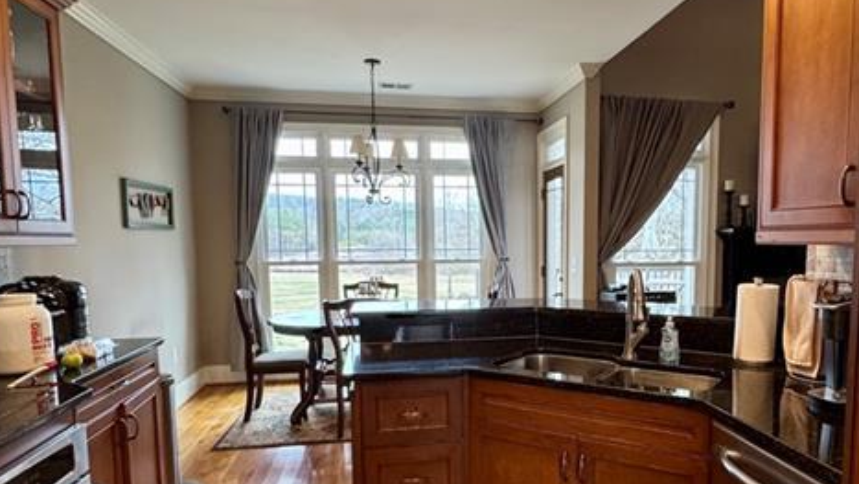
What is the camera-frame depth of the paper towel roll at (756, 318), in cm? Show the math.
Opposite edges: (759, 280), (753, 366)
Real size across the line of sight ≈ 32.7 cm
Size in the image = √((759 - 753)² + (366 - 280)²) = 86 px
Focal length ≈ 620 px
Depth = focal length · real size / size in the image = 620 · 32.7 / 86 = 235.7 cm
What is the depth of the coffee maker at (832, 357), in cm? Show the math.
Opposite edges: (834, 298), (825, 418)
Real size across the line of sight ≈ 36.0 cm
Size in the image = √((834 - 825)² + (418 - 298)²) = 120 px
Depth = focal length · real size / size in the image = 620 · 36.0 / 120 = 186.0 cm
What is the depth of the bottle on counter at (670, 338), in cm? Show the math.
Opposite edges: (669, 316), (669, 366)
Real size across the line of sight ≈ 20.6 cm
Size in the image = 366 - 316 = 50 px
Depth = focal length · real size / size in the image = 620 · 20.6 / 50 = 255.4 cm
